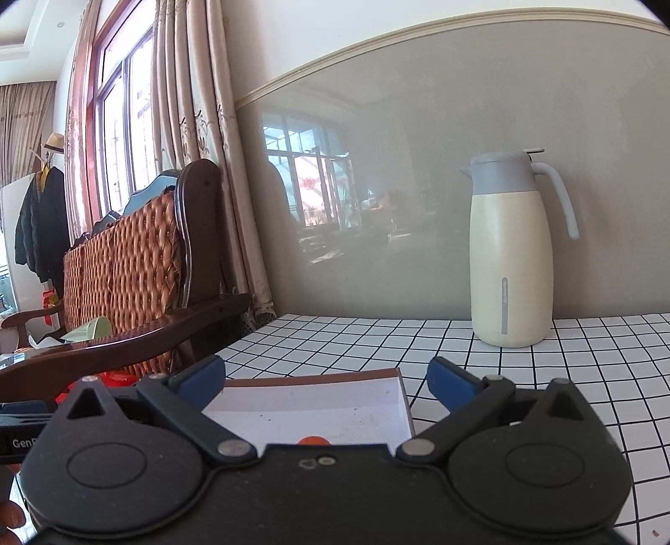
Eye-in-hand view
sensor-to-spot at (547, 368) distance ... 30.6 cm
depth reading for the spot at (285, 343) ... 55.1 cm
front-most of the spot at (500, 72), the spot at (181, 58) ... the spot at (500, 72)
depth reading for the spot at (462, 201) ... 49.0 cm
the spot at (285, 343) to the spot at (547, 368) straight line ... 42.4 cm
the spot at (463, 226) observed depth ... 50.0 cm
